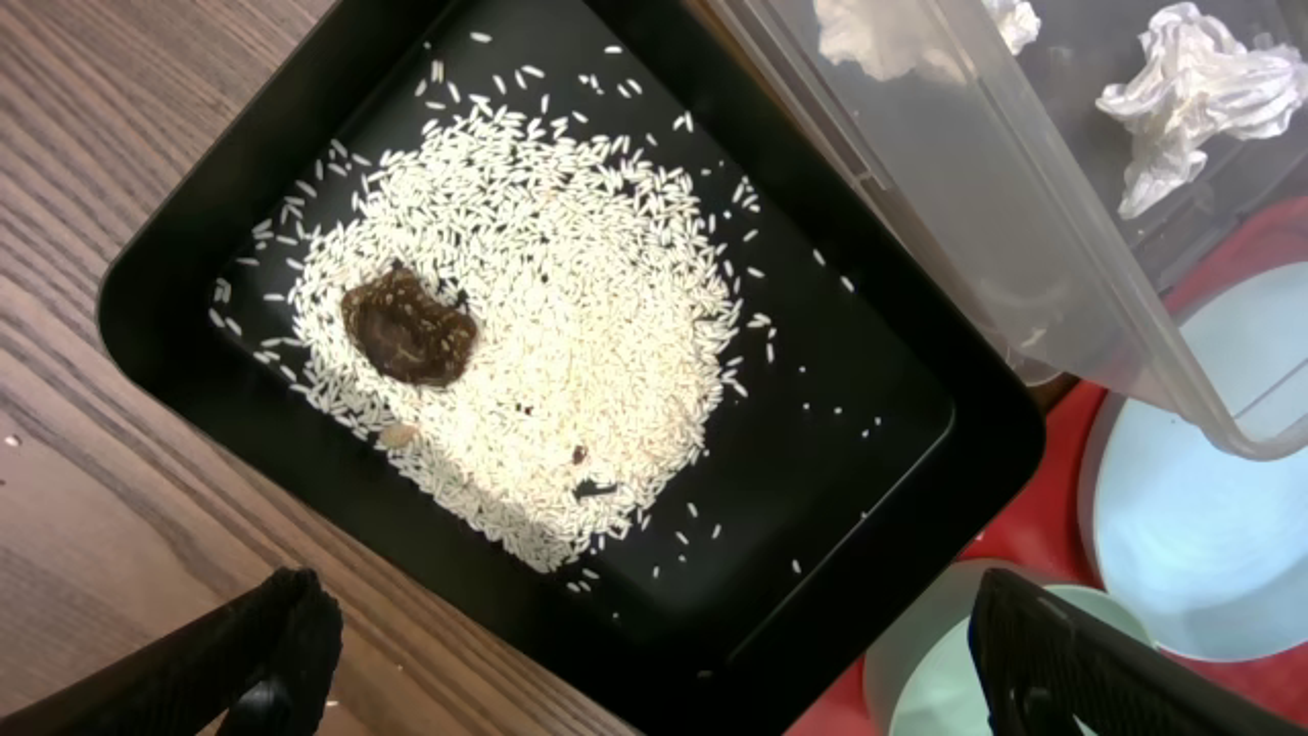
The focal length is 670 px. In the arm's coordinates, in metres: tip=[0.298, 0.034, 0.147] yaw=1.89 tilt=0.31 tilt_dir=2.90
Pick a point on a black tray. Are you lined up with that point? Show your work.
Black tray: at (732, 634)
Going straight down, the gripper lands at: (583, 381)
Error right in the picture ≈ 0.063 m
Error up in the picture ≈ -0.116 m
Picture right, in the arm's axes = (cos(yaw), sin(yaw)) = (cos(1.89), sin(1.89)) = (-0.314, 0.949)
Picture up, in the arm's axes = (-sin(yaw), cos(yaw)) = (-0.949, -0.314)
Move = error right · picture right + error up · picture up = 0.063 · (-0.314, 0.949) + (-0.116) · (-0.949, -0.314) = (0.090, 0.096) m
Target = tip + move = (0.298, 0.034) + (0.090, 0.096) = (0.388, 0.130) m
Distance to move = √(0.090² + 0.096²) = 0.132 m
Lined up (within 0.02 m)? 0.132 ≥ 0.02, so no
